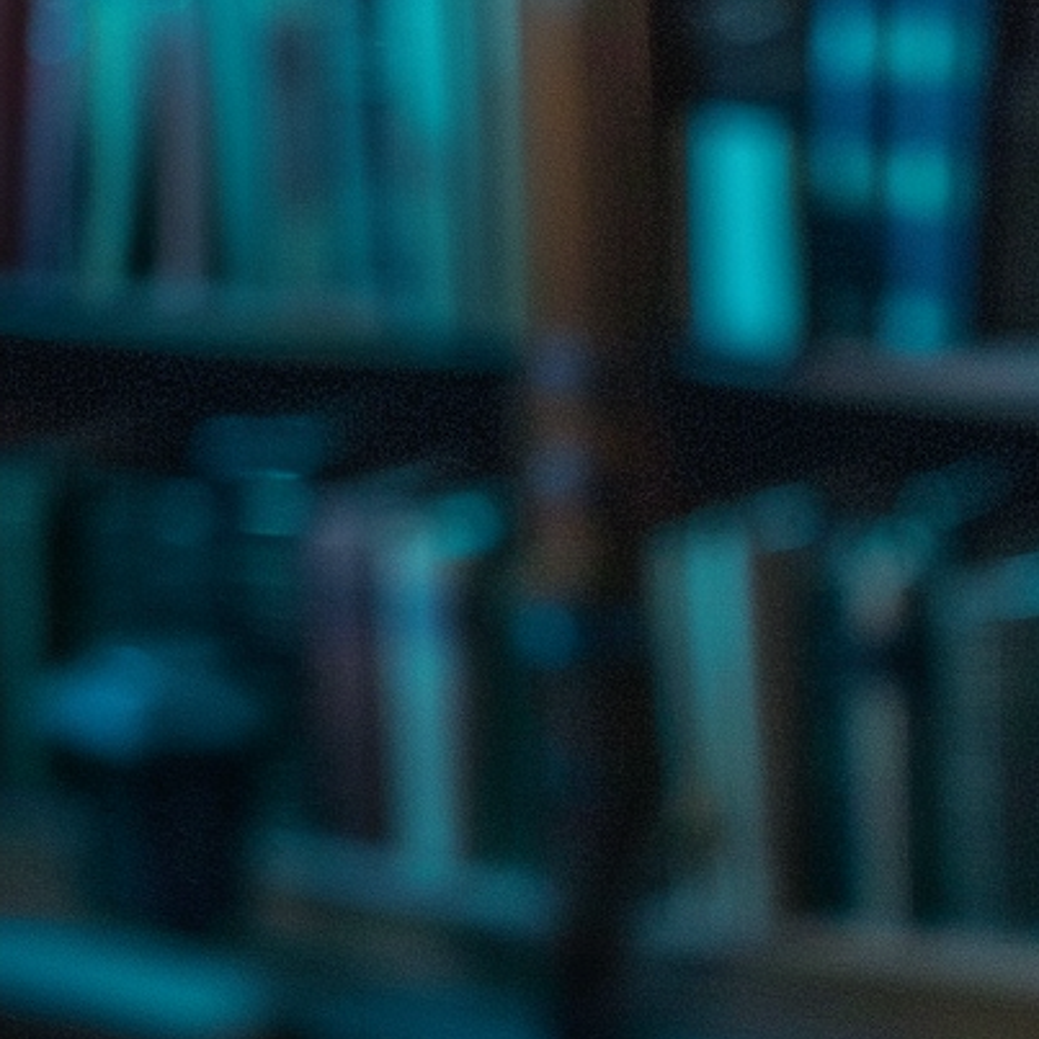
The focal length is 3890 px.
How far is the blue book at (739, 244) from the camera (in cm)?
293.2
